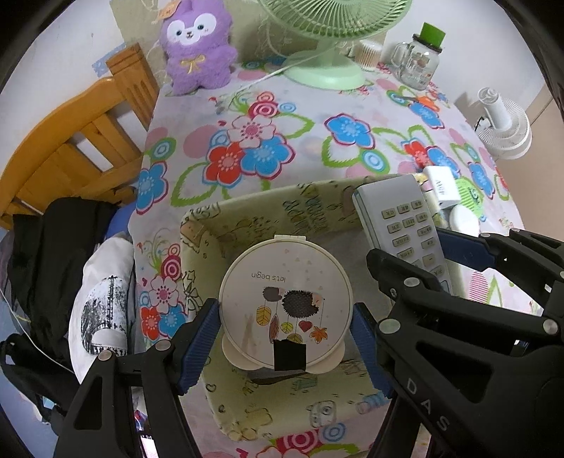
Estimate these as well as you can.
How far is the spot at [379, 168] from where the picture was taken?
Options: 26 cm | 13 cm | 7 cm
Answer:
26 cm
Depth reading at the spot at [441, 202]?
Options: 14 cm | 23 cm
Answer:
23 cm
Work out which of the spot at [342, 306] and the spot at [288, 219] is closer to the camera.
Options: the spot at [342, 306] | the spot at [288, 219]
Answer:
the spot at [342, 306]
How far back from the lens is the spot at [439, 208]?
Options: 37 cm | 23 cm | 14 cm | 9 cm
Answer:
14 cm
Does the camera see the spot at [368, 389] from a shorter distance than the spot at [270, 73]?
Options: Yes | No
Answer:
Yes
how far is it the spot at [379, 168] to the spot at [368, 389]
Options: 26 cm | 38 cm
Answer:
26 cm
